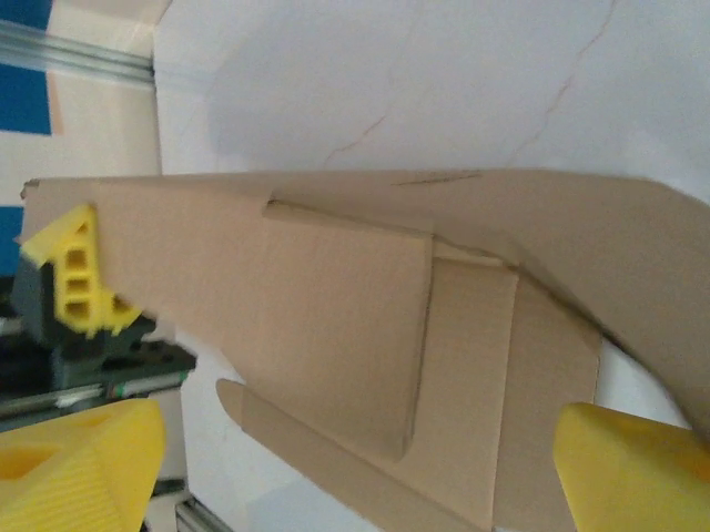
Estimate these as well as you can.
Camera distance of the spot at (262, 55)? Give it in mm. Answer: About 422 millimetres.
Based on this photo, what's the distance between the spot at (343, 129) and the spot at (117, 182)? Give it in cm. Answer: Estimated: 18.7 centimetres.
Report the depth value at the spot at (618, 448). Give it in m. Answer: Around 0.073 metres.
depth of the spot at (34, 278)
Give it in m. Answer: About 0.197 metres.
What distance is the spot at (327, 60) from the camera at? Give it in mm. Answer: The spot at (327, 60) sits about 348 millimetres away.
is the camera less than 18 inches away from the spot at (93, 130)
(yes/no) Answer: no
